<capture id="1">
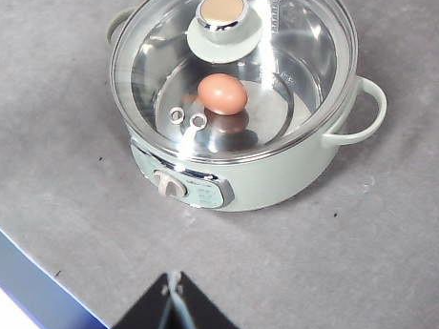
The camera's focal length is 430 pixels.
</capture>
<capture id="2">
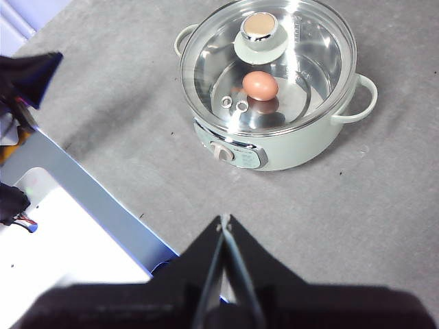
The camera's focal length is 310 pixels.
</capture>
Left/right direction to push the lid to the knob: left.
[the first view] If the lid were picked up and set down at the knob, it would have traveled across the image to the left.
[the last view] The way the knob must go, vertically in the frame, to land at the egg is up.
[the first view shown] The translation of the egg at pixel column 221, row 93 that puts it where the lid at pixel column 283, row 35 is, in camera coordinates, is 7 centimeters right, 7 centimeters up and 1 centimeter forward.
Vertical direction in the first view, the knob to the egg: up.
